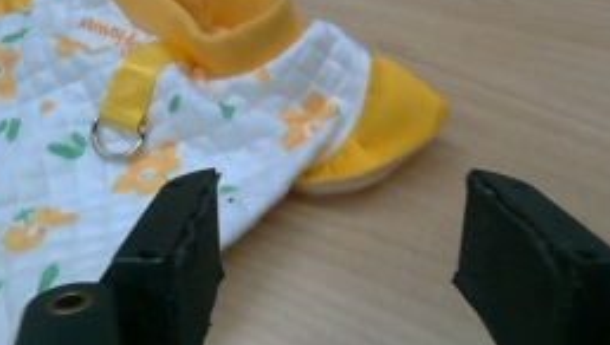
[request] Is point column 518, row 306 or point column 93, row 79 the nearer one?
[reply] point column 518, row 306
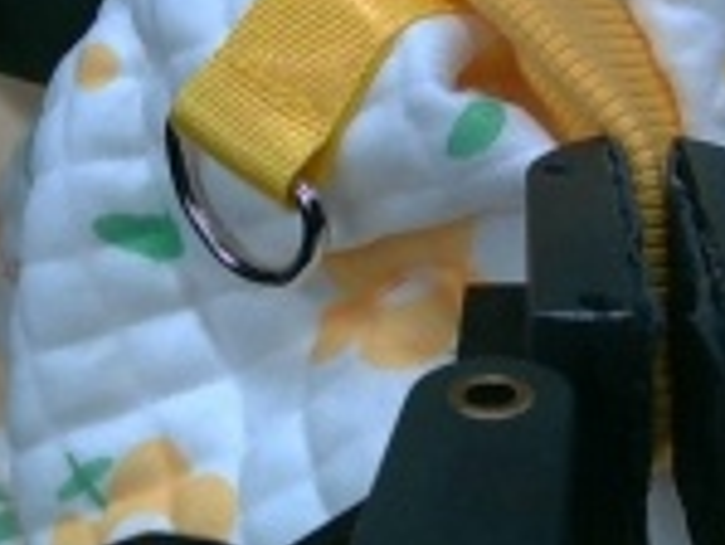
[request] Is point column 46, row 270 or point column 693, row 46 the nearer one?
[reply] point column 693, row 46
